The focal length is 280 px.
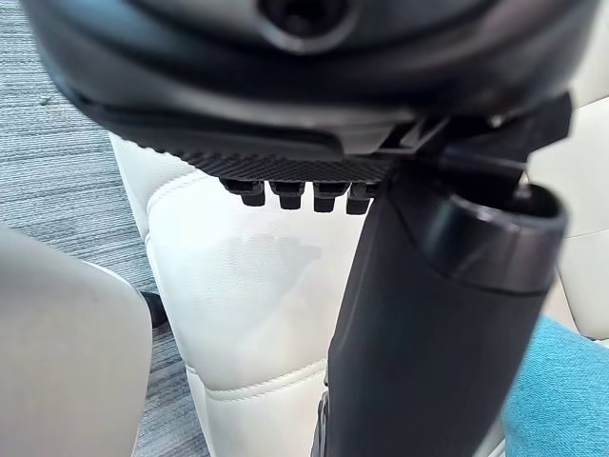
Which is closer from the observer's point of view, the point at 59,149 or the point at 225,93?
the point at 225,93

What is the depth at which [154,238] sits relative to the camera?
0.253 meters

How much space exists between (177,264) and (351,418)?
218mm

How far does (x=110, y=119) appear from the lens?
2.09 inches

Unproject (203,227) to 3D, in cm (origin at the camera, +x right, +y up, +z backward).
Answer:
(-9.5, 1.3, -23.6)

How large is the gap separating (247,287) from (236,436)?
0.132 m

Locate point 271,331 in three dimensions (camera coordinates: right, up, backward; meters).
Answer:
(-0.038, -0.075, -0.240)

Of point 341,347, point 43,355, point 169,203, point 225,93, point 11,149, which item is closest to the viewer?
point 225,93

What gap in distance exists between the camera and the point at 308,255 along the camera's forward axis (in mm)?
252

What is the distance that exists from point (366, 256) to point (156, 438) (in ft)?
2.210

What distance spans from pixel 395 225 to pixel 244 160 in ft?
0.130

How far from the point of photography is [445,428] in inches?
2.39

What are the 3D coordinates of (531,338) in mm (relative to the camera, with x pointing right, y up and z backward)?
(43, -19, -57)

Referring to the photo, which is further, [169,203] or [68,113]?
[68,113]

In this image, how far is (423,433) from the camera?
0.062 metres

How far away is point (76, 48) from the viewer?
0.142 feet

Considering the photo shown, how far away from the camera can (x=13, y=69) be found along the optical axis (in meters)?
0.519

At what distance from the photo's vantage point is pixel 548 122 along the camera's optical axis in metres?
0.056

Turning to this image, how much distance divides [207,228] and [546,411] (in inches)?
12.49

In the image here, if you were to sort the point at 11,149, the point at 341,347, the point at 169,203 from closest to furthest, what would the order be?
1. the point at 341,347
2. the point at 169,203
3. the point at 11,149

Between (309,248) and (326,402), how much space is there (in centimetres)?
17.3

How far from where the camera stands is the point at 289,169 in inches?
2.80

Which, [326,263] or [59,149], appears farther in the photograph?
[59,149]
